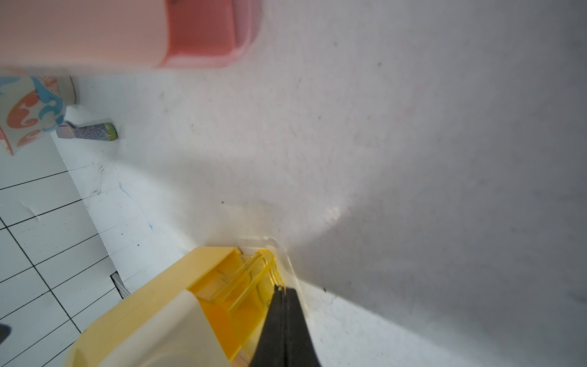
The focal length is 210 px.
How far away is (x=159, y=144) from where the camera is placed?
134 millimetres

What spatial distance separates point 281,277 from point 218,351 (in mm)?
41

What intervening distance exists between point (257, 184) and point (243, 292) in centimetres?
4.8

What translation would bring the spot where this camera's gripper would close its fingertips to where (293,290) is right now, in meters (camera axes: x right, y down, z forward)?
(0.003, -0.007, -0.004)

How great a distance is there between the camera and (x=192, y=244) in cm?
16.2

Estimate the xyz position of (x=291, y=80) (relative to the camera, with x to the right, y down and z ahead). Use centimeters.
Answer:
(0.2, -3.1, 6.6)

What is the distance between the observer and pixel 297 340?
65 mm

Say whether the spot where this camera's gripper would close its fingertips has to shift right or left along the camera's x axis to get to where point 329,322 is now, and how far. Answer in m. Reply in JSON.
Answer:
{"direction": "right", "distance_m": 0.021}

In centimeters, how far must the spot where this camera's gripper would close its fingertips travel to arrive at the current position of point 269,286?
1.6

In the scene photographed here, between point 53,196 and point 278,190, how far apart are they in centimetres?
55.8

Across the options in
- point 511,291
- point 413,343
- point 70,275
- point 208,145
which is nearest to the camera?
point 511,291

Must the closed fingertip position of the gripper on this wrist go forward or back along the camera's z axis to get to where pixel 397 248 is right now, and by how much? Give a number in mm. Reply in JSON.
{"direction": "back", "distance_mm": 26}

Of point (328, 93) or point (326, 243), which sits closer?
point (328, 93)

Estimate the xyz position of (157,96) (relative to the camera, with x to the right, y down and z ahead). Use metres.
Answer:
(-0.071, -0.045, 0.114)

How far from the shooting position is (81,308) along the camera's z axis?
18.83 inches

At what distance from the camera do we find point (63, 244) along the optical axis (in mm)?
431

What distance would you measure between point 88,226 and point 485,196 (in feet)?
2.11

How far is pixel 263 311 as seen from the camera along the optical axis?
107mm

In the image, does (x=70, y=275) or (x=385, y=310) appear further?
(x=70, y=275)

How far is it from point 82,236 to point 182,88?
55.5cm

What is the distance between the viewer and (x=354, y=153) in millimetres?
64

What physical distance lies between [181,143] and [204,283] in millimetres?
72

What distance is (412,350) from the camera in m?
0.08

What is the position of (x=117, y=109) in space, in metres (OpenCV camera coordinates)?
(-0.126, -0.052, 0.153)

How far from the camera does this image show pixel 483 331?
6.3cm

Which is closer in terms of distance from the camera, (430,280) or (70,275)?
(430,280)

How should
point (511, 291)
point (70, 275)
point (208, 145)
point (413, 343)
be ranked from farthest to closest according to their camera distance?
point (70, 275) → point (208, 145) → point (413, 343) → point (511, 291)
